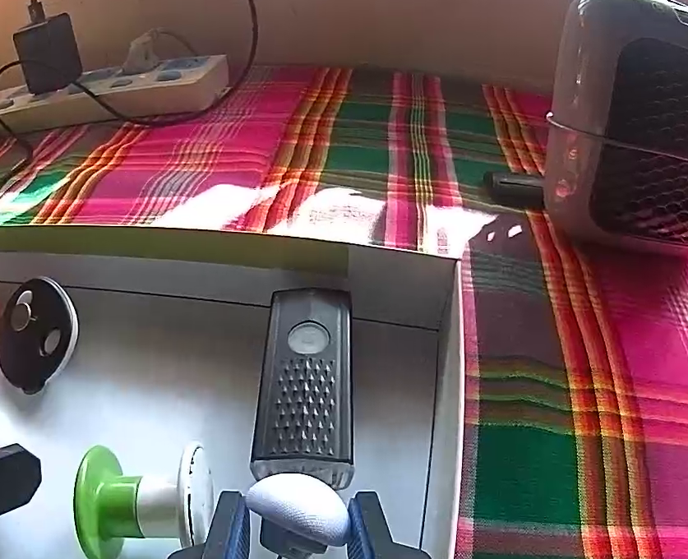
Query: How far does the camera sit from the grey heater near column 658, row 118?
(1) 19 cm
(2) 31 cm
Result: 1
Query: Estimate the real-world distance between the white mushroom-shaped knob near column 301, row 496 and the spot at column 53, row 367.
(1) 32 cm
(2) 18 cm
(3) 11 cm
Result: 3
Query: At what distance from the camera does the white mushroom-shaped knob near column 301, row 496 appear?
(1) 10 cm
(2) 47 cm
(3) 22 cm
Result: 1
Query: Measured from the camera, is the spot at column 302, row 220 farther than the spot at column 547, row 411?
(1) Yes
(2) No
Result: 1
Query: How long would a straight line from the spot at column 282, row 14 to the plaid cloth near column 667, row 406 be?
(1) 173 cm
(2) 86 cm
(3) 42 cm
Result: 3
